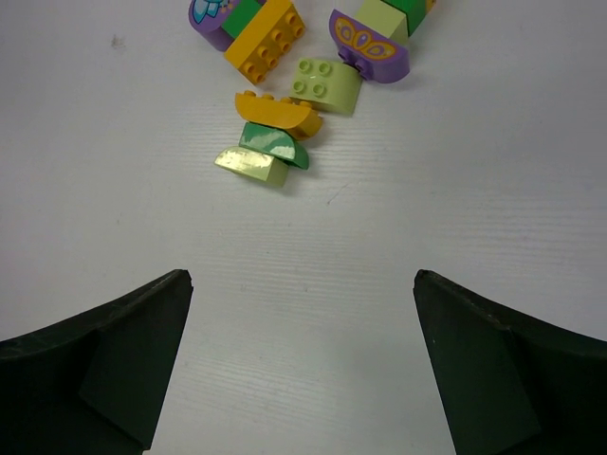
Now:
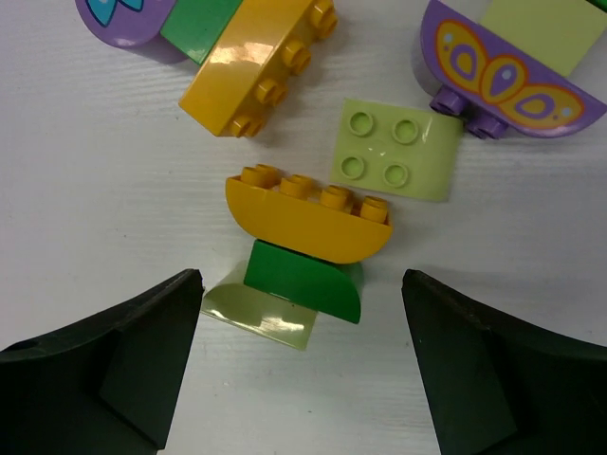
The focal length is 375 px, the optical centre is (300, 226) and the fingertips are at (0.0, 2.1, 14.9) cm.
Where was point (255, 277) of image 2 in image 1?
[244, 141]
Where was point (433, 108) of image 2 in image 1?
[339, 59]
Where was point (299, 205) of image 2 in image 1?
[268, 102]
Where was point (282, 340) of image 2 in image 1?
[255, 175]
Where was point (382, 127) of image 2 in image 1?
[313, 66]
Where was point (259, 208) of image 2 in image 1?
[249, 105]
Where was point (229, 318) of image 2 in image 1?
[228, 165]
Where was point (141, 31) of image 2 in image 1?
[213, 26]
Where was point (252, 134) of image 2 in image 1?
[257, 79]
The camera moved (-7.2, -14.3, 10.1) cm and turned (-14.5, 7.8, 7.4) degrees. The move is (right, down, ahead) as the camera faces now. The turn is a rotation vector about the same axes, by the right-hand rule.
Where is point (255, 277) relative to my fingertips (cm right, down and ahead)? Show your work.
Same point in image 1: (244, 141)
Lens distortion: small
Corrected for the turn = (244, 141) rotated by (14.5, -7.8, -7.4) degrees = (163, 41)
Shift in y = 41 - 277 = -236 px
Pixels from centre = 41 - 226 = -185 px
Depth = (focal length * move down - pixels from centre * move ahead) / shift = (375 * (-14.3) - (-185) * 10.1) / (-236) = (-5362.5 - (-1868.5)) / (-236) = -3494 / (-236) = 14.8 cm
Right of the camera = (x - centre x) * depth / focal length = (255 - 300) * 14.8 / 375 = -1.8 cm
Down from the camera = (y - centre y) * depth / focal length = (277 - 226) * 14.8 / 375 = 2.0 cm
Offset = (right, down, depth) - fingertips = (-1.8, 2.0, 14.8) - (0.0, 2.1, 14.9) = (-1.8, -0.1, -0.1) cm
Between the fingers? yes
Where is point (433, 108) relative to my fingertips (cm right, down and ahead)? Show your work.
Same point in image 1: (339, 59)
Lens distortion: small
Corrected for the turn = (339, 59) rotated by (14.5, -7.8, -7.4) degrees = (258, -73)
Shift in y = -73 - 108 = -181 px
Pixels from centre = -73 - 226 = -299 px
Depth = (focal length * move down - pixels from centre * move ahead) / shift = (375 * (-14.3) - (-299) * 10.1) / (-181) = (-5362.5 - (-3019.9)) / (-181) = -2342.6 / (-181) = 12.9 cm
Right of the camera = (x - centre x) * depth / focal length = (433 - 300) * 12.9 / 375 = 4.6 cm
Down from the camera = (y - centre y) * depth / focal length = (108 - 226) * 12.9 / 375 = -4.1 cm
Offset = (right, down, depth) - fingertips = (4.6, -4.1, 12.9) - (0.0, 2.1, 14.9) = (4.6, -6.2, -2.0) cm
Between the fingers? no
